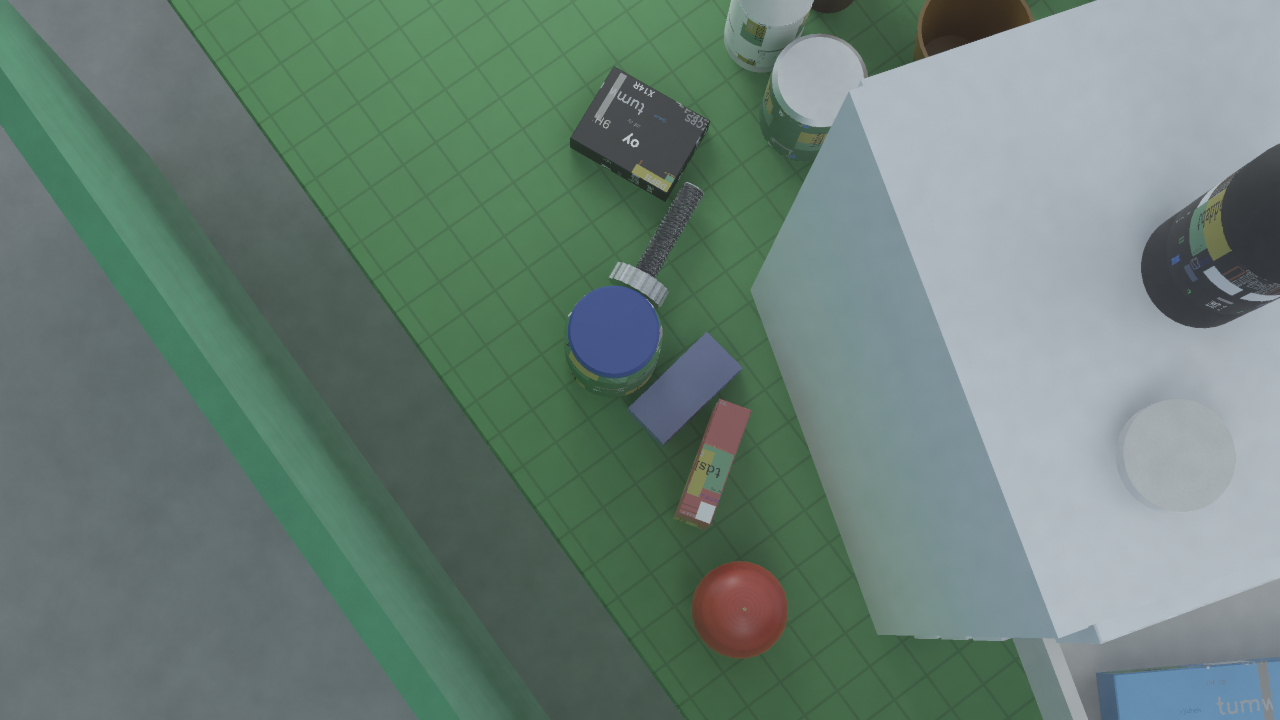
Estimate the distance from the camera to the can near x=808, y=93. [m] A rough figure will do.
Answer:
Approx. 1.4 m
Work out how far the box near x=712, y=464 is from the camera's viewpoint. [m] A rough figure will do.
Answer:
Approx. 1.4 m
In terms of depth, which comes first from the camera: point x=562, y=52 or point x=1244, y=79?
Answer:
Point x=1244, y=79
The jar near x=612, y=341 from point x=841, y=240, distance (m)? A rough figure will do.
Answer:
Approx. 0.3 m
